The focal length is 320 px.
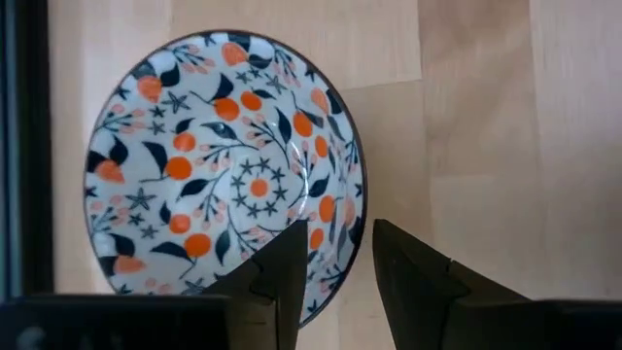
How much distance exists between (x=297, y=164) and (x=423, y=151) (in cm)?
6.2

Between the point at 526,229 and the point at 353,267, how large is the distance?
0.082 metres

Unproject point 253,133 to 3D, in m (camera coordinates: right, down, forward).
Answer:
(-0.030, -0.022, 0.156)

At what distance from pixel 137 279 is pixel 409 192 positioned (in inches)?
5.10

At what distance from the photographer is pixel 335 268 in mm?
109

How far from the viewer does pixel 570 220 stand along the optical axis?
0.136 metres

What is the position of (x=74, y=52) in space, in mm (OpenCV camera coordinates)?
(-166, -87, 216)

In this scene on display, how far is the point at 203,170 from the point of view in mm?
159

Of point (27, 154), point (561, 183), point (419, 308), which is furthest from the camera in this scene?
point (27, 154)

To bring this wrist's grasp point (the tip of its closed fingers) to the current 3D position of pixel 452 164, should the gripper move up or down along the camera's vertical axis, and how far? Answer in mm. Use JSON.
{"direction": "up", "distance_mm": 25}

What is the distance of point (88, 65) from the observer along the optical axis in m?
0.213

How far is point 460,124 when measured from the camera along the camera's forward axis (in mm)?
149

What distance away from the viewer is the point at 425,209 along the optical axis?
15.3 cm

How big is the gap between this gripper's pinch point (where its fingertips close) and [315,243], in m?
0.025

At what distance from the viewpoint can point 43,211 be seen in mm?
212

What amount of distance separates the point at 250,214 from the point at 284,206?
1.8 cm

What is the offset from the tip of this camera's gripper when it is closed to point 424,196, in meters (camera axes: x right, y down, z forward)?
(0.044, -0.010, 0.044)

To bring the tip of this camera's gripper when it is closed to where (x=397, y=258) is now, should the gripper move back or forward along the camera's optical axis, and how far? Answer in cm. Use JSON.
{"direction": "back", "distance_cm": 2.5}

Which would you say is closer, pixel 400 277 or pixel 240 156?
pixel 400 277

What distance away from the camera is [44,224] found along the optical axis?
212mm

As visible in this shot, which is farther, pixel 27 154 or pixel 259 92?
pixel 27 154

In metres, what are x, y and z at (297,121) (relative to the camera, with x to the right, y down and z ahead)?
(-0.007, -0.026, 0.141)

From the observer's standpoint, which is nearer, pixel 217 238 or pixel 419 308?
pixel 419 308

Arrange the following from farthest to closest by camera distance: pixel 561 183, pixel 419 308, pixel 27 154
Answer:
pixel 27 154, pixel 561 183, pixel 419 308

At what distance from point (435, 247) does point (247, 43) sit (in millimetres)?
125

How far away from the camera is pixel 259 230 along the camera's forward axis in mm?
153

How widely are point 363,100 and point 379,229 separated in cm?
8.5
